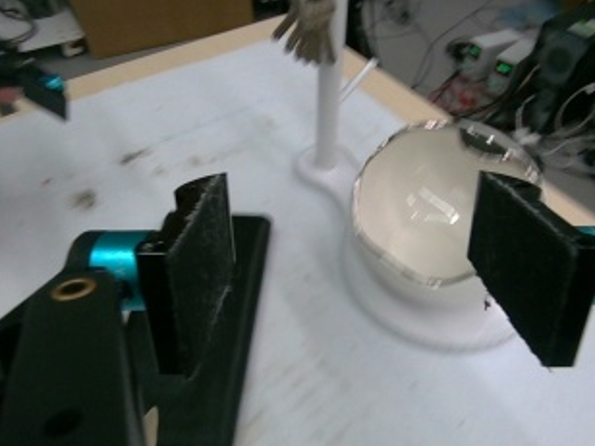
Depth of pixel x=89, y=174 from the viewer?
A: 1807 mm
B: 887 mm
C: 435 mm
C: 435 mm
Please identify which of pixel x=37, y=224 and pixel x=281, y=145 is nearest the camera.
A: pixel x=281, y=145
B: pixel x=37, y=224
B: pixel x=37, y=224
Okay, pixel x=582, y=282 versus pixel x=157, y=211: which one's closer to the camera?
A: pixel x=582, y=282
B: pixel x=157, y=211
A: pixel x=582, y=282
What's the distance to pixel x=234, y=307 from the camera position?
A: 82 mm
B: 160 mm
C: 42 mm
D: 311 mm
D: 311 mm
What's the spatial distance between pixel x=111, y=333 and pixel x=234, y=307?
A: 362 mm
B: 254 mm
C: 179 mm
B: 254 mm
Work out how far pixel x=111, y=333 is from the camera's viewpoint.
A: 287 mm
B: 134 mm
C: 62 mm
C: 62 mm
